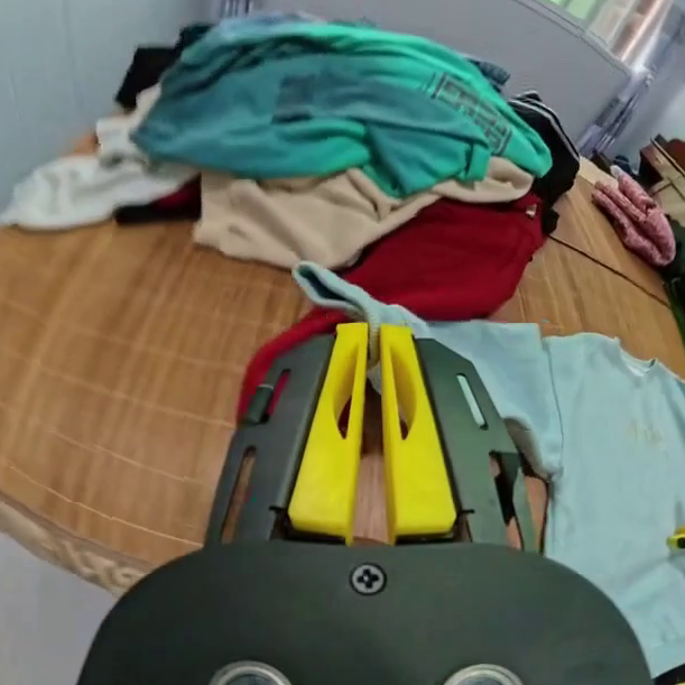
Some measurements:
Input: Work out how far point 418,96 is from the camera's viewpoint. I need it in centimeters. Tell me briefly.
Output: Along the camera's viewing axis, point 418,96 is 48.9 centimeters out.
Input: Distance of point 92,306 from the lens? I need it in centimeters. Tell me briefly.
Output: From the lens, point 92,306 is about 45.8 centimeters away.
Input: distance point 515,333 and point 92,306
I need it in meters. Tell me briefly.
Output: Going straight from point 515,333 to point 92,306 covers 0.815 meters.
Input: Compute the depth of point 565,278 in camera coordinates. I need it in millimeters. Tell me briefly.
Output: From the lens, point 565,278 is about 748 millimeters away.
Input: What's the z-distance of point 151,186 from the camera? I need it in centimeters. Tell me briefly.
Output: Point 151,186 lies at roughly 56.4 centimeters from the camera.
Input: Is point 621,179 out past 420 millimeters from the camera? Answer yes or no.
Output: yes
